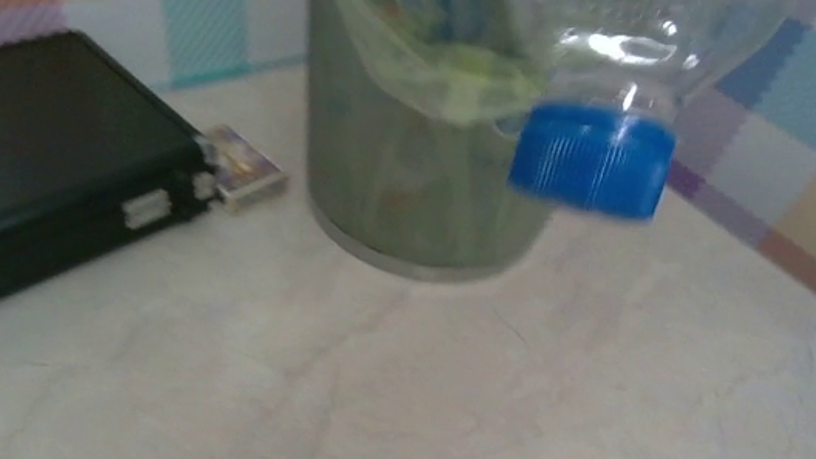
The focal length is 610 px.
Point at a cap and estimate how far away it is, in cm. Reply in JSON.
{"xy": [592, 159], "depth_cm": 12.2}
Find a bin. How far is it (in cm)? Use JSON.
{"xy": [390, 178], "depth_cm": 41.2}
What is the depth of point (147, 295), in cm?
42.7
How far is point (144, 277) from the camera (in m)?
0.437
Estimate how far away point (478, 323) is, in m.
0.466
